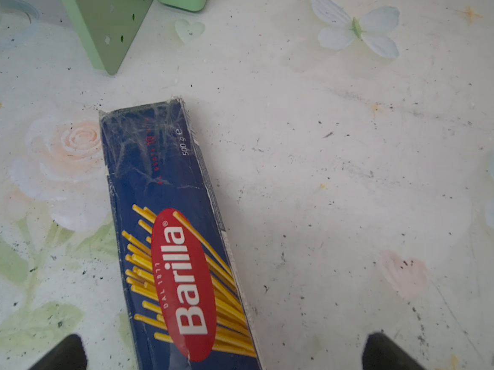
fingertip distance (the probably stiff Barilla box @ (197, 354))	7 cm
